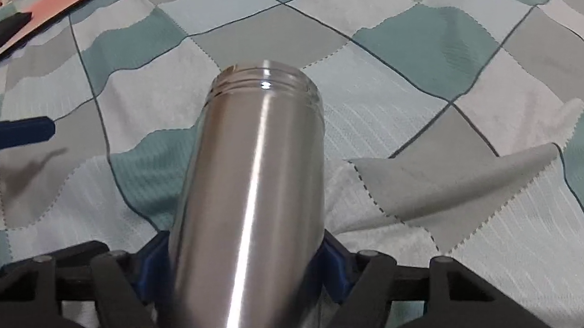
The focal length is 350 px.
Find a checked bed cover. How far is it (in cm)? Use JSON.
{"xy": [405, 15], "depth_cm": 27.6}
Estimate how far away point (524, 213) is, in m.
0.141
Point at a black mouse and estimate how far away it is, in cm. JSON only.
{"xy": [5, 29], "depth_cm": 42.4}
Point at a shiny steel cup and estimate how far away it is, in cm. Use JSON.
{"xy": [249, 192], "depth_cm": 11.2}
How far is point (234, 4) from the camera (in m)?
0.340
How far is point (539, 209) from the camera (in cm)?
13.8
